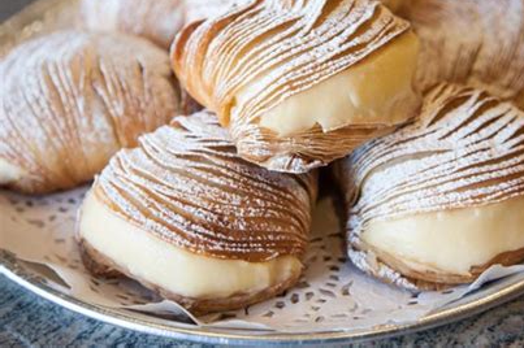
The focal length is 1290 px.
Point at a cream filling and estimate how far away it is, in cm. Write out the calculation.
Position in the image: (174, 260)
Edge pixels: (78, 231), (297, 273)
Apparent span = sqrt((297 - 78)**2 + (273 - 231)**2) = 223 px
Real span ~ 8.5 cm
Depth = focal length * real span / apparent span = 1290 * 8.5 / 223 = 49.2 cm
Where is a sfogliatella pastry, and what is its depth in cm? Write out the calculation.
Position in the image: (302, 75)
Edge pixels: (177, 75), (414, 73)
Apparent span = sqrt((414 - 177)**2 + (75 - 73)**2) = 237 px
Real span ~ 9.3 cm
Depth = focal length * real span / apparent span = 1290 * 9.3 / 237 = 50.6 cm
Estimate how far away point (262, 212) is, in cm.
50.6
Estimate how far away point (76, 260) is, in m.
0.531
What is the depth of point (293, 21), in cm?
51.1
